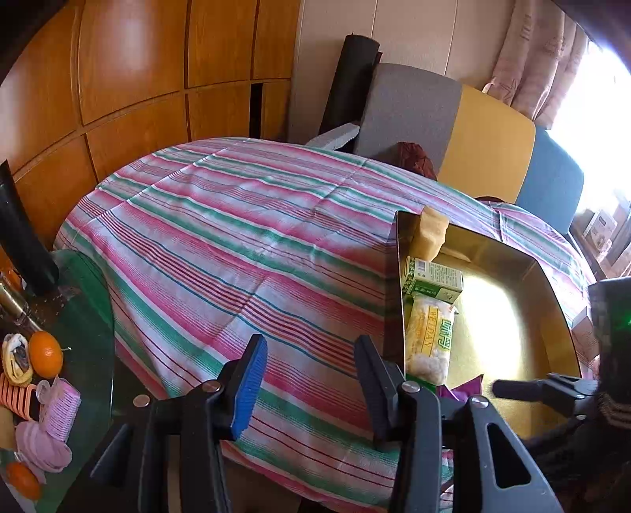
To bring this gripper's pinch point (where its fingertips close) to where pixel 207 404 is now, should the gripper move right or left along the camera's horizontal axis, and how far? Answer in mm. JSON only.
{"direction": "left", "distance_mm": 32}

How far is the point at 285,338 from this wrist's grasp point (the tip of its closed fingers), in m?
0.09

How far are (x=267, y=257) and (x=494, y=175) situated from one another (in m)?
1.01

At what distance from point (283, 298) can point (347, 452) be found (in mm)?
159

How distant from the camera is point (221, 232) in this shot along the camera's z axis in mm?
308

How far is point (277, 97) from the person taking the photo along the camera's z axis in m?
1.01

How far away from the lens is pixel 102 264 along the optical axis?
0.24m

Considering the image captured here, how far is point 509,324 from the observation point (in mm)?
242

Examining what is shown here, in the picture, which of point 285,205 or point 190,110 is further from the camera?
point 190,110

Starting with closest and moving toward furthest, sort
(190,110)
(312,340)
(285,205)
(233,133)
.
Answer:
1. (312,340)
2. (285,205)
3. (190,110)
4. (233,133)

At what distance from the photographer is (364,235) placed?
332 mm

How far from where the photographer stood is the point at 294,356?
0.663 ft

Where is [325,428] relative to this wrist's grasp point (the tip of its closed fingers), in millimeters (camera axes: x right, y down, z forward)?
(12, 85, 31)

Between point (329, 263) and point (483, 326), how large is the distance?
0.21 metres

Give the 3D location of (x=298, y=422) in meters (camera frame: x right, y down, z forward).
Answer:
(-0.009, 0.114, 0.163)

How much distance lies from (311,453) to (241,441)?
0.180ft

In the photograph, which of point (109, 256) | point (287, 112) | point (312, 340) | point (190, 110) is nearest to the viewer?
point (312, 340)

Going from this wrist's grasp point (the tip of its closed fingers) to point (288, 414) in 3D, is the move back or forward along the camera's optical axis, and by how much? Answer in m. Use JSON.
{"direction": "forward", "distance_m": 0.037}

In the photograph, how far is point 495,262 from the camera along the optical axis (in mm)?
302

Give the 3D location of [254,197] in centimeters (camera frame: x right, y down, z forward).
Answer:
(-9.0, -12.8, 37.5)

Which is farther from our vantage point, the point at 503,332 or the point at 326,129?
the point at 326,129

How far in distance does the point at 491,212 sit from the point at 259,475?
0.63 metres

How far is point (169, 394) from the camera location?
0.538 ft

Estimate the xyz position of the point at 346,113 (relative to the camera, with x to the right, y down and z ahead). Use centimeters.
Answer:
(16.4, -73.6, 91.8)

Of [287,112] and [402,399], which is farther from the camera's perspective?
[287,112]

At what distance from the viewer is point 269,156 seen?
0.50m

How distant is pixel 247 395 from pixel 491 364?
26.9cm
